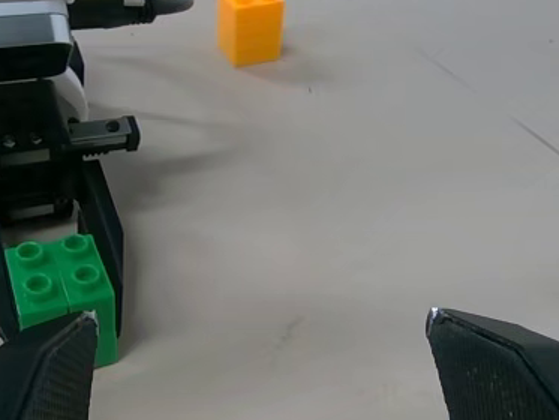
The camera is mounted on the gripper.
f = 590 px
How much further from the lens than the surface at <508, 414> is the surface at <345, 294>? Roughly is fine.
16 cm
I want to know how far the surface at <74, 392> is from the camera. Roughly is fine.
8 cm
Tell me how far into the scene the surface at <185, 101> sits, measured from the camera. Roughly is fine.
33 cm
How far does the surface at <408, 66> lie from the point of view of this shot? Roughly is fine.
39 cm
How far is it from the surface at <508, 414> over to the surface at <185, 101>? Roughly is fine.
28 cm
